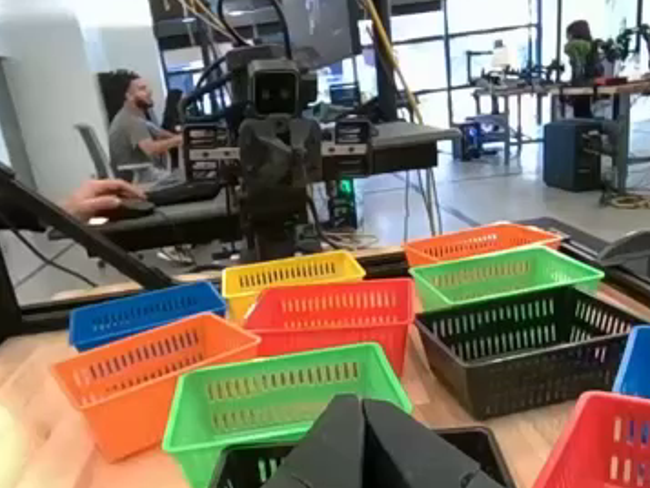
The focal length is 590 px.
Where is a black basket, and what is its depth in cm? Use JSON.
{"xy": [558, 359], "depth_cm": 43.8}
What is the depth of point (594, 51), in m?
4.38
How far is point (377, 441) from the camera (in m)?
0.09
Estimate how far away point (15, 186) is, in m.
0.70
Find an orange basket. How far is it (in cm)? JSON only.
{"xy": [104, 376], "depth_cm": 52.3}
